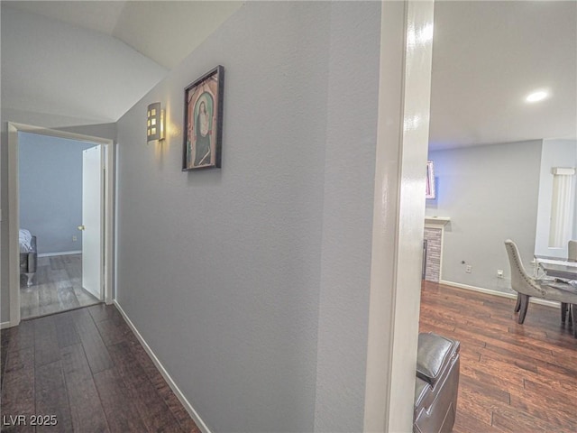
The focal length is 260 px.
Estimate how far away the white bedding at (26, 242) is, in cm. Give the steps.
Edges: (25, 229), (26, 253)
Physical size: about 36.6 cm
Size in the image = sqrt((26 - 25)^2 + (253 - 229)^2) = 24 px
Distance from the camera = focal length * physical size / size in the image = 260 * 36.6 / 24 = 396.5 cm
